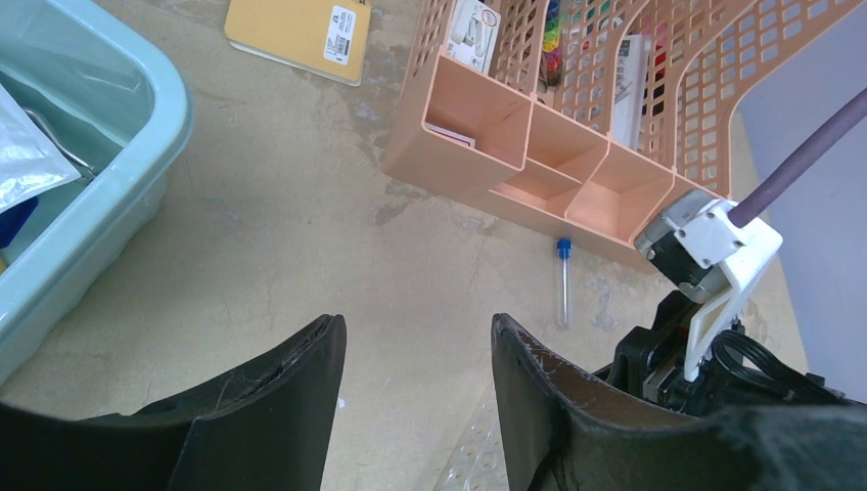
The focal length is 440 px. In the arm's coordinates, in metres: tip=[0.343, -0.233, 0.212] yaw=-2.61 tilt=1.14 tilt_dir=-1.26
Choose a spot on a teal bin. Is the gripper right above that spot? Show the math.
Teal bin: pixel (85, 72)
Where the gripper would land: (314, 346)
Gap right in the image ≈ -0.136 m
Gap up in the image ≈ 0.123 m
Image right, in the arm's axes = (cos(yaw), sin(yaw)) = (cos(-2.61), sin(-2.61)) = (-0.862, -0.507)
Image up, in the arm's axes = (-sin(yaw), cos(yaw)) = (0.507, -0.862)
Move = gap right × image right + gap up × image up = -0.136 × (-0.862, -0.507) + 0.123 × (0.507, -0.862) = (0.180, -0.037) m
Target = tip + move = (0.343, -0.233) + (0.180, -0.037) = (0.523, -0.270) m
Length of the move = √(0.180² + (-0.037)²) = 0.184 m
Lined up (within 0.02 m)? 0.184 ≥ 0.02, so no
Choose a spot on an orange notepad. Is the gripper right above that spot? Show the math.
Orange notepad: pixel (305, 33)
Where the gripper would land: (314, 346)
Gap right in the image ≈ -0.030 m
Gap up in the image ≈ 0.245 m
Image right, in the arm's axes = (cos(yaw), sin(yaw)) = (cos(-2.61), sin(-2.61)) = (-0.862, -0.507)
Image up, in the arm's axes = (-sin(yaw), cos(yaw)) = (0.507, -0.862)
Move = gap right × image right + gap up × image up = -0.030 × (-0.862, -0.507) + 0.245 × (0.507, -0.862) = (0.150, -0.196) m
Target = tip + move = (0.343, -0.233) + (0.150, -0.196) = (0.493, -0.429) m
Length of the move = √(0.150² + (-0.196)²) = 0.247 m
Lined up (within 0.02 m)? 0.247 ≥ 0.02, so no
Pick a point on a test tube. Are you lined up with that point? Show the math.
Test tube: pixel (564, 244)
Where the gripper would land: (314, 346)
Gap right in the image ≈ 0.230 m
Gap up in the image ≈ 0.100 m
Image right, in the arm's axes = (cos(yaw), sin(yaw)) = (cos(-2.61), sin(-2.61)) = (-0.862, -0.507)
Image up, in the arm's axes = (-sin(yaw), cos(yaw)) = (0.507, -0.862)
Move = gap right × image right + gap up × image up = 0.230 × (-0.862, -0.507) + 0.100 × (0.507, -0.862) = (-0.148, -0.203) m
Target = tip + move = (0.343, -0.233) + (-0.148, -0.203) = (0.195, -0.436) m
Length of the move = √((-0.148)² + (-0.203)²) = 0.251 m
Lined up (within 0.02 m)? 0.251 ≥ 0.02, so no
